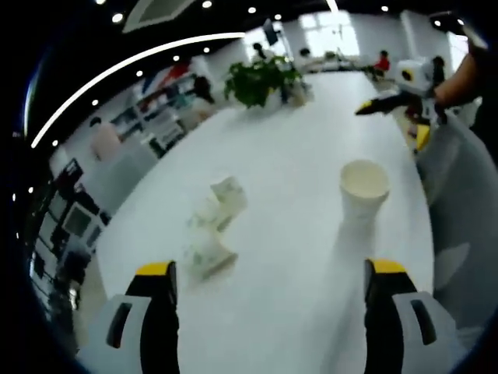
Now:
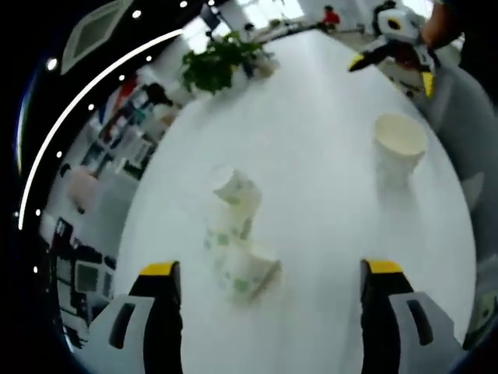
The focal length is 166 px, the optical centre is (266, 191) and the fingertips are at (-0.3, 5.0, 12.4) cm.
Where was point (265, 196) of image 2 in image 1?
[249, 205]
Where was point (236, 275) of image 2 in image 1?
[199, 249]
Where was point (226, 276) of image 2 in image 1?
[191, 248]
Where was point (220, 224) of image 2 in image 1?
[205, 212]
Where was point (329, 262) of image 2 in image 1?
[274, 271]
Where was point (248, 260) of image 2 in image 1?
[213, 245]
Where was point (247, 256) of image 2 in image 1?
[214, 242]
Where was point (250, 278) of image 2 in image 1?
[207, 255]
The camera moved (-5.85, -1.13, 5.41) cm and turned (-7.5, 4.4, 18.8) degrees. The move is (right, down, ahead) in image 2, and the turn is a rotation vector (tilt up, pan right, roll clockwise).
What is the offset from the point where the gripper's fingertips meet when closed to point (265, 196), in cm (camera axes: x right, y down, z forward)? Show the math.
Match in image 1: (249, 205)
Lens distortion: small
Without the rotation = (249, 205) rotated by (7.5, -4.4, -18.8) degrees = (238, 190)
Disparity in x = 238 - 265 = -27 px
Pixels from centre = 238 - 266 = -28 px
Depth = (focal length × move right - pixels from centre × move ahead) / disparity = (166 × (-5.85) - (-28) × 5.41) / (-27) = (-971.1 - (-151.48)) / (-27) = -819.62 / (-27) = 30.4 cm
Right of the camera = (x - centre x) × depth / focal length = (265 - 266) × 30.4 / 166 = -0.2 cm
Down from the camera = (y - centre y) × depth / focal length = (196 - 191) × 30.4 / 166 = 0.9 cm
Offset = (right, down, depth) - fingertips = (-0.2, 0.9, 30.4) - (-0.3, 5.0, 12.4) = (0.1, -4.1, 18.0) cm
Would the fingertips close on that exact spot? no
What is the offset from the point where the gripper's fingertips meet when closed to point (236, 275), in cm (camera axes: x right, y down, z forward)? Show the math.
Match in image 1: (199, 249)
Lens distortion: too large to triangulate
Depth by eye ≈ 18.9 cm
Right of the camera ≈ -3.7 cm
Down from the camera ≈ 10.6 cm
Offset = (right, down, depth) - fingertips = (-3.7, 10.6, 18.9) - (-0.3, 5.0, 12.4) = (-3.4, 5.6, 6.5) cm
Would the fingertips close on that exact spot? no
